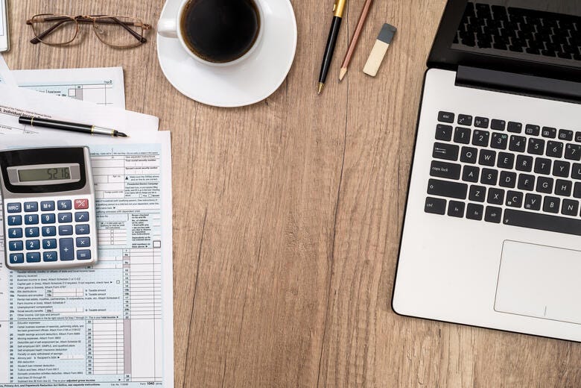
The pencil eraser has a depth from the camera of 70 centimetres.
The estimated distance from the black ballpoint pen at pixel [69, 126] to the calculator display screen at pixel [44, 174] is 6 centimetres.
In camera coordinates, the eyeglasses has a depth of 72 centimetres.
